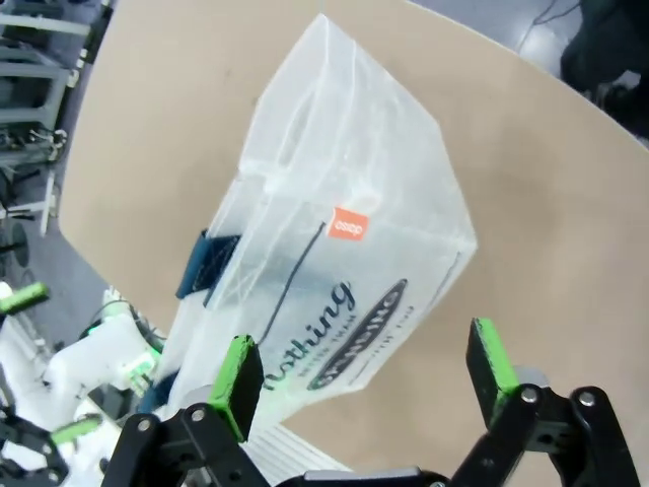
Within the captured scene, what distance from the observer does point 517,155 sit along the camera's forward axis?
349 millimetres

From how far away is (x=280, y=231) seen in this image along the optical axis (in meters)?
0.18

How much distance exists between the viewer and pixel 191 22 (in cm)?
44.0

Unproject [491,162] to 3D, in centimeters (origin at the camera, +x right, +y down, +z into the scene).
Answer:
(17.9, -9.5, 36.1)

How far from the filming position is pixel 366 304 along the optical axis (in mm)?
291

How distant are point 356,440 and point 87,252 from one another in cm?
59.4

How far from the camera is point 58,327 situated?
2.37 meters

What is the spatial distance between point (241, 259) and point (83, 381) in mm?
681

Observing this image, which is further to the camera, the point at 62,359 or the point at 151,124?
the point at 62,359

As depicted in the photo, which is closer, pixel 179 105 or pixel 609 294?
pixel 609 294

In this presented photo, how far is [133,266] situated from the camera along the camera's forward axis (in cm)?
57.2

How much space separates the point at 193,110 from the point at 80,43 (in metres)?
2.13

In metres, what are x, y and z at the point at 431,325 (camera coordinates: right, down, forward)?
(0.127, 0.087, 0.420)

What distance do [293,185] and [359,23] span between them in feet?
1.03

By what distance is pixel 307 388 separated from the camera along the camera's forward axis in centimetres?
34.0

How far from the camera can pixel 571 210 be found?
33.9 centimetres

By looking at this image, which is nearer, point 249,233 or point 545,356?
point 249,233
